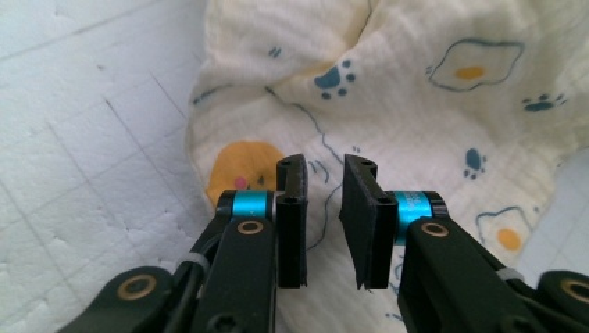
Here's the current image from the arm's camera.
What distance is the surface at 346,99 from the camera at? Tell me briefly.
The depth is 0.106 meters.
Work out how far the surface at 346,99 is from the surface at 113,28. Tell me briefly.
0.099 meters or so.
distance the surface at 188,206 and the surface at 399,83
Tell me briefly.
Approximately 0.089 meters.
What distance is the surface at 188,206 from the camera at? Tell me briefly.
Depth: 0.106 meters.
Need depth of the surface at 250,169 from the camera. Tell me briefly.
0.096 meters from the camera.
The surface at 113,28 closer than the surface at 64,251?
No.
Looking at this photo, what's the depth of the surface at 399,83? Tell me briefly.
Roughly 0.113 meters.
So how far away from us is the surface at 199,157 in this picture? Tell me briefly.
Around 0.098 meters.
